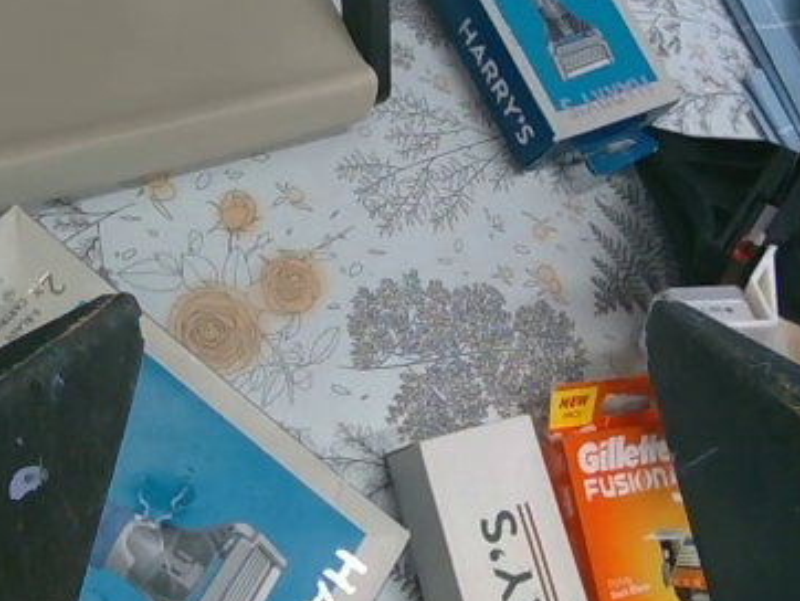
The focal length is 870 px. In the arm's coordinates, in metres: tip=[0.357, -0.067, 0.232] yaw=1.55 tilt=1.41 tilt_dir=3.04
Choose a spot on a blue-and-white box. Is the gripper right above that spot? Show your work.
Blue-and-white box: pixel (562, 62)
Going straight down, the gripper lands at: (154, 497)
Gap right in the picture ≈ 0.181 m
Gap up in the picture ≈ 0.243 m
Picture right, in the arm's axes = (cos(yaw), sin(yaw)) = (cos(1.55), sin(1.55)) = (0.021, 1.000)
Picture up, in the arm's axes = (-sin(yaw), cos(yaw)) = (-1.000, 0.021)
Move = gap right × picture right + gap up × picture up = 0.181 × (0.021, 1.000) + 0.243 × (-1.000, 0.021) = (-0.239, 0.186) m
Target = tip + move = (0.357, -0.067) + (-0.239, 0.186) = (0.118, 0.119) m
Distance to move = √((-0.239)² + 0.186²) = 0.303 m
Lined up (within 0.02 m)? 0.303 ≥ 0.02, so no
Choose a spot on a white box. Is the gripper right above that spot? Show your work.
White box: pixel (502, 593)
Going straight down, the gripper lands at: (154, 497)
Gap right in the picture ≈ 0.135 m
Gap up in the picture ≈ -0.022 m
Picture right, in the arm's axes = (cos(yaw), sin(yaw)) = (cos(1.55), sin(1.55)) = (0.021, 1.000)
Picture up, in the arm's axes = (-sin(yaw), cos(yaw)) = (-1.000, 0.021)
Move = gap right × picture right + gap up × picture up = 0.135 × (0.021, 1.000) + (-0.022) × (-1.000, 0.021) = (0.025, 0.135) m
Target = tip + move = (0.357, -0.067) + (0.025, 0.135) = (0.382, 0.068) m
Distance to move = √(0.025² + 0.135²) = 0.137 m
Lined up (within 0.02 m)? 0.137 ≥ 0.02, so no
